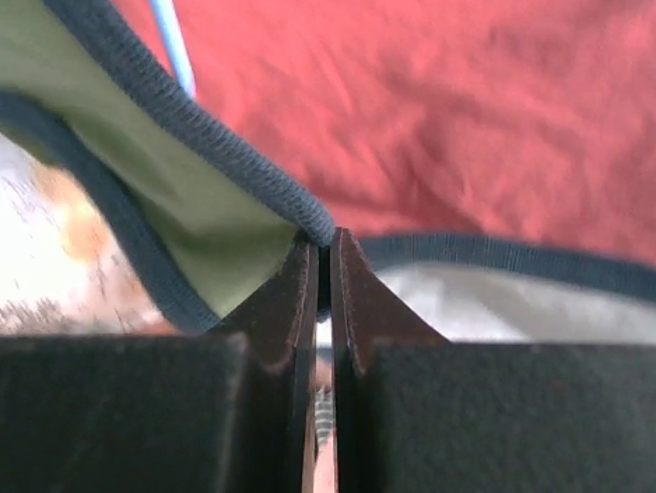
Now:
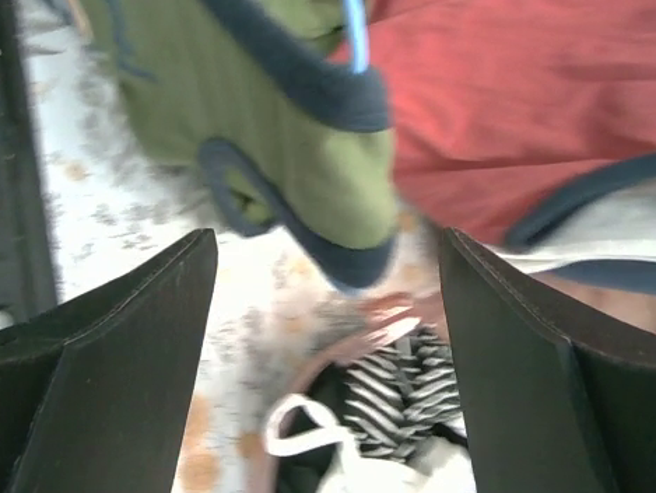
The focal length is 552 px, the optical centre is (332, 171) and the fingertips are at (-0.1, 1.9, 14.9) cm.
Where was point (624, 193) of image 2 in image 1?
[416, 272]
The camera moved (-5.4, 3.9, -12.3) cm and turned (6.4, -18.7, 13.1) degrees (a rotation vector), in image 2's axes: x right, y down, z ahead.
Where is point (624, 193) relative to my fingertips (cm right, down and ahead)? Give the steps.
Match in image 1: (416, 272)
Lens distortion: small
Corrected for the turn = (416, 272) rotated by (-6.4, 18.7, -13.1) degrees = (654, 306)
Disparity in y = 306 - 193 = 113 px
Pixels from centre = 306 - 171 = 135 px
Depth = (focal length · move down - pixels from centre · move ahead) / disparity = (552 · 3.9 - 135 · (-12.3)) / 113 = (2152.8 - (-1660.5)) / 113 = 3813.3 / 113 = 33.7 cm
Right of the camera ≈ 18.1 cm
Down from the camera ≈ 1.4 cm
Offset = (right, down, depth) - fingertips = (18.1, 1.4, 33.7) - (-0.1, 1.9, 14.9) = (18.2, -0.5, 18.8) cm
Between the fingers? no
